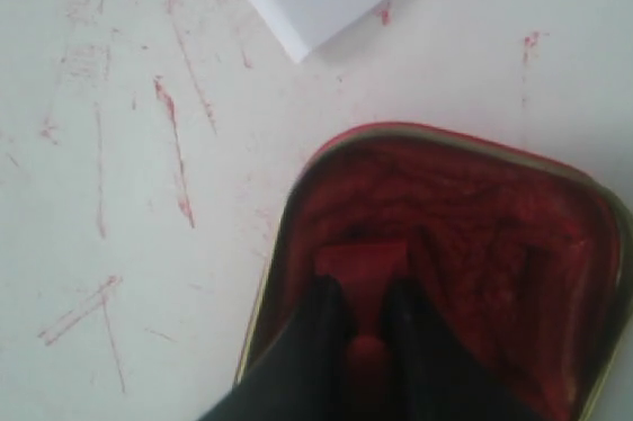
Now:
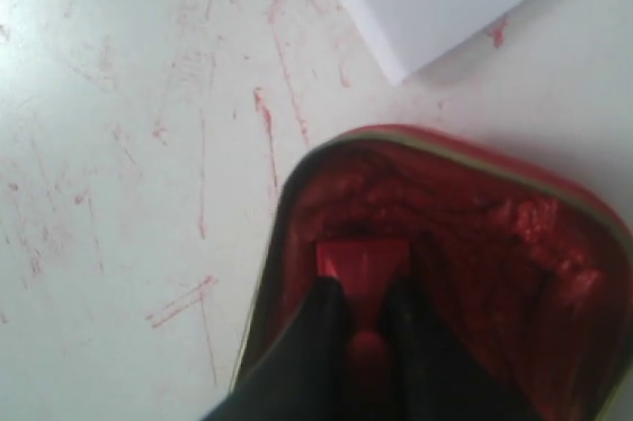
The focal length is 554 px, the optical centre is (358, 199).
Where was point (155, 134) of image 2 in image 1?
[44, 133]
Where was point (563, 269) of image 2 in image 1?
moved
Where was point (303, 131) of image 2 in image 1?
[209, 114]
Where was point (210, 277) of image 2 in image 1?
[113, 277]
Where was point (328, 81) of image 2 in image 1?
[231, 65]
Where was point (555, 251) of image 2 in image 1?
moved
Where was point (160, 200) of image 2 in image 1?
[51, 203]
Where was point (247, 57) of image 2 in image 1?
[145, 48]
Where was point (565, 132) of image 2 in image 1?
[448, 93]
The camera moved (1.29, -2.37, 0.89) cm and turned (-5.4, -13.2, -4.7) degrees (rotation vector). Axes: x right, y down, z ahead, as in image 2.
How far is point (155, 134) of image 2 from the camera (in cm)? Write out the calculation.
Same point in image 1: (44, 133)
Lens distortion: small
Without the rotation = (44, 133) rotated by (5.4, 13.2, 4.7) degrees = (200, 69)
Parallax in y = 69 - 134 = -65 px
Pixels from centre = 69 - 199 = -130 px
Depth = (focal length · move down - pixels from centre · move ahead) / parallax = (554 · (-2.37) - (-130) · 0.89) / (-65) = (-1312.98 - (-115.7)) / (-65) = -1197.28 / (-65) = 18.4 cm
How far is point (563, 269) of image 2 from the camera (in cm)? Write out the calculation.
Same point in image 1: it moved, so can't triangulate
Depth ≈ 12.2 cm
